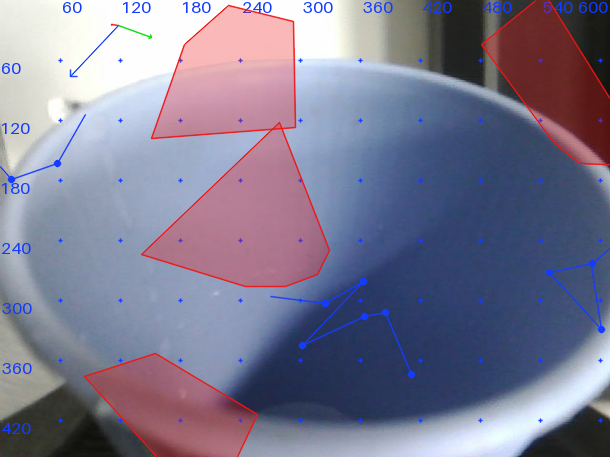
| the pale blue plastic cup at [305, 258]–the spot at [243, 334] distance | 1 inch |
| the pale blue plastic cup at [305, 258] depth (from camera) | 5 inches |
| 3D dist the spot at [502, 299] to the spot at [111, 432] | 3 inches |
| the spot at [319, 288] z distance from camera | 5 inches |
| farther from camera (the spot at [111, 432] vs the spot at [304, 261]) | the spot at [304, 261] |
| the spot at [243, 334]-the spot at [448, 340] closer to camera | the spot at [448, 340] |
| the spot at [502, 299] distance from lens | 3 inches |
